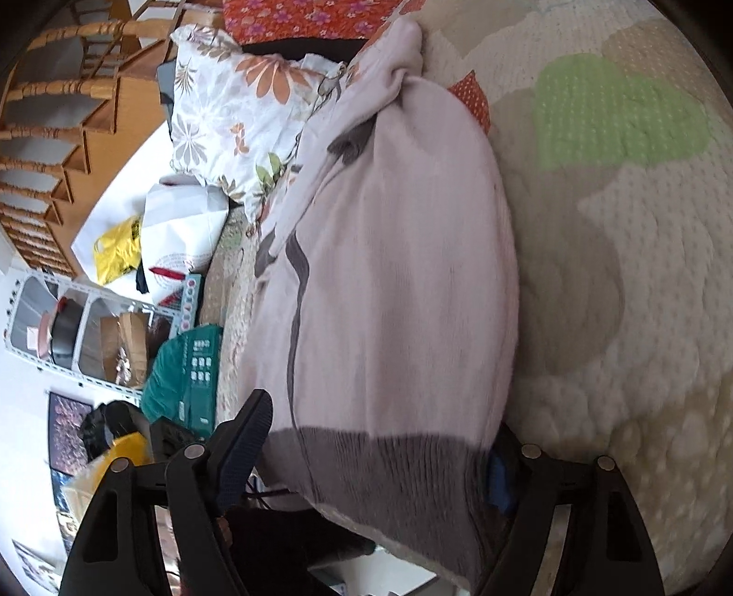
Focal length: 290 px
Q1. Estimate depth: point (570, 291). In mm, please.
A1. It's 83mm away.

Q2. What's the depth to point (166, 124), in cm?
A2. Around 63.3cm.

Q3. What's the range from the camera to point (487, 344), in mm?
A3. 95mm or so.

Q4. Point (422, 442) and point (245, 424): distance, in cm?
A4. 7.4cm

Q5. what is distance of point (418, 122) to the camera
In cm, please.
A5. That's 17.5cm.

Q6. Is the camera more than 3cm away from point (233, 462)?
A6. yes

